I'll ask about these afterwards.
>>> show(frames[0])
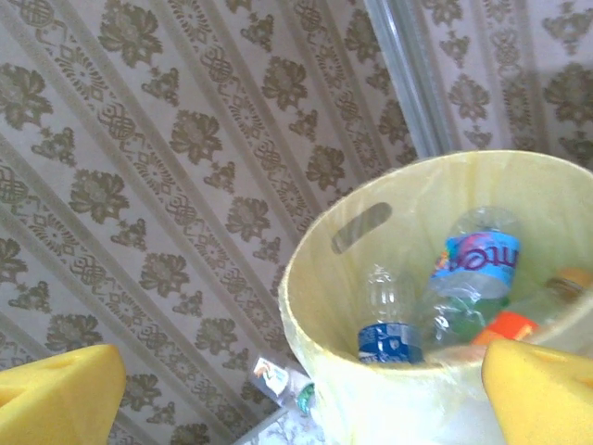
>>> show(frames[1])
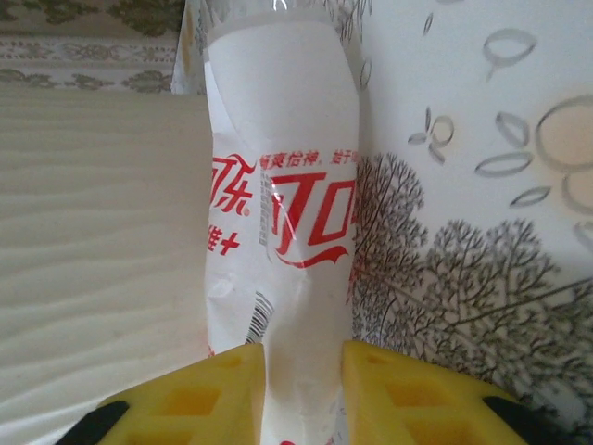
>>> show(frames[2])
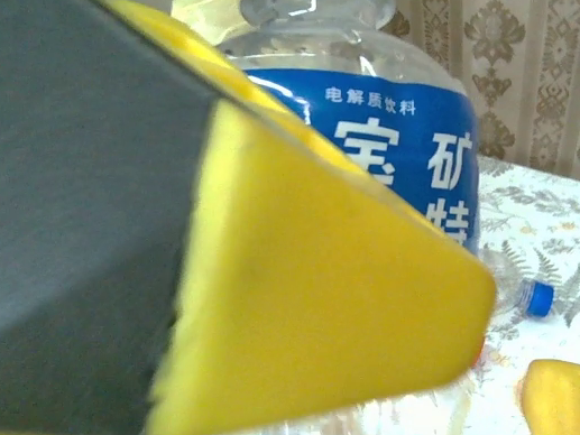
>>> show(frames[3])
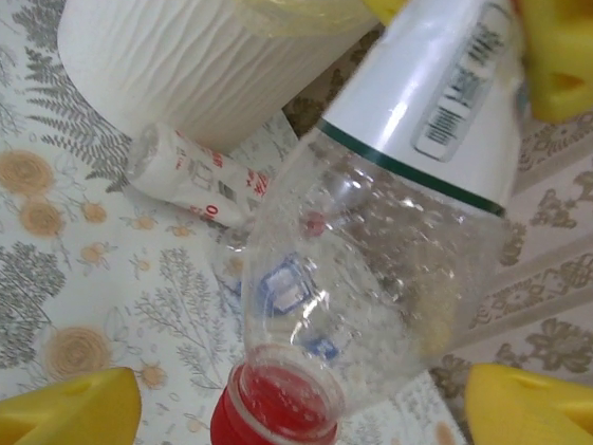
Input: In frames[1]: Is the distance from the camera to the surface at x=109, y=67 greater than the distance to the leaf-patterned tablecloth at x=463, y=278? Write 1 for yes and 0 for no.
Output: 1
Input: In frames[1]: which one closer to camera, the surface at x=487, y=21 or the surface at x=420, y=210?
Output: surface at x=487, y=21
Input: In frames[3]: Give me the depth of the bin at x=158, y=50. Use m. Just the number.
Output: 0.330
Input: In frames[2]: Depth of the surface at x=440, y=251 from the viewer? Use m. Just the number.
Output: 0.062
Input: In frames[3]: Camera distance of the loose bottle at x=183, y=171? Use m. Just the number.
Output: 0.360
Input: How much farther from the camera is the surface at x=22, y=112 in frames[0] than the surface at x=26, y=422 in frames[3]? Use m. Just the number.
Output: 0.322
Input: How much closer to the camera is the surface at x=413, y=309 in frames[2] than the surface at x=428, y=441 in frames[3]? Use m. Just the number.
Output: 0.416
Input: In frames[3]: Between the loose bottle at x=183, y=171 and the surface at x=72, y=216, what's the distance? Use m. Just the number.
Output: 0.095
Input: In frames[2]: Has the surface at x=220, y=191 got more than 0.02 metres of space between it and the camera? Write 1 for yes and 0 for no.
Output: 1
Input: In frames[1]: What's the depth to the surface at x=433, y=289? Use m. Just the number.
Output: 0.079
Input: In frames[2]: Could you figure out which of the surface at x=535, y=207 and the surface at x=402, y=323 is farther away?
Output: surface at x=535, y=207
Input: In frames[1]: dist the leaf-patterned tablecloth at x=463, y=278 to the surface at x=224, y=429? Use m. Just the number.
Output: 0.051
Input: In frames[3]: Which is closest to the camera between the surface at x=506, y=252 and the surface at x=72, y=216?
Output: surface at x=72, y=216
